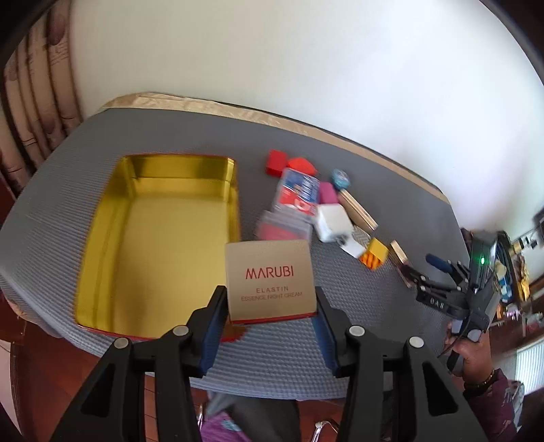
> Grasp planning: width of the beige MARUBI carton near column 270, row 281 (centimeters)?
Approx. 4 cm.
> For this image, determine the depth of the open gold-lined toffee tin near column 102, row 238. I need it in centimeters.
Approx. 20 cm.
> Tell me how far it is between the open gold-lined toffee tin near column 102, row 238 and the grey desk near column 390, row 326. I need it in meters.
Approx. 0.43 m.
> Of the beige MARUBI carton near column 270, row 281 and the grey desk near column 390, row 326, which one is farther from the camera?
The grey desk.
